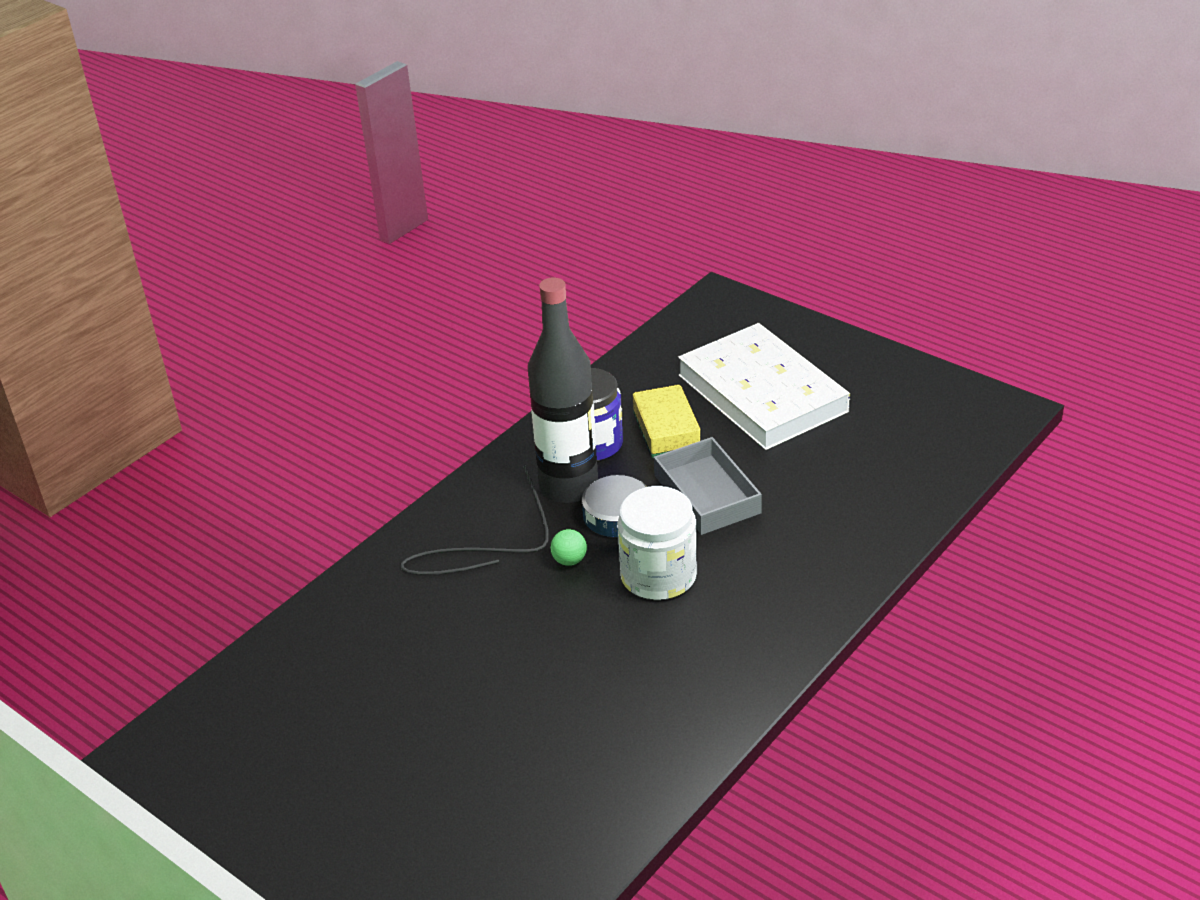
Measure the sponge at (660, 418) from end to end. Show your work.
Actual size ≈ 7.3 cm
Edge pixels: (639, 426), (690, 408)
Size in the image = √((690 - 639)² + (426 - 408)²) = 54 px
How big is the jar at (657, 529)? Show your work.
Actual size ≈ 13.0 cm
Edge pixels: (657, 486), (657, 598)
Size in the image = 598 - 486 = 112 px
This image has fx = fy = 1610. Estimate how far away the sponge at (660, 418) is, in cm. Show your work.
Depth = focal length · actual size / size in the image = 1610 · 7.3 / 54 = 217.6 cm
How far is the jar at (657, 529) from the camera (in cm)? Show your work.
Depth = focal length · actual size / size in the image = 1610 · 13.0 / 112 = 186.9 cm
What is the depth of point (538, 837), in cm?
162.0
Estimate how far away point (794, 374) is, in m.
2.147
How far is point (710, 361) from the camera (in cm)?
217.9
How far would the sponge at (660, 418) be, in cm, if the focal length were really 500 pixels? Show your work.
Depth = focal length · actual size / size in the image = 500 · 7.3 / 54 = 67.6 cm
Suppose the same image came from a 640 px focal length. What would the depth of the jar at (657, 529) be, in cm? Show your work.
Depth = focal length · actual size / size in the image = 640 · 13.0 / 112 = 74.3 cm
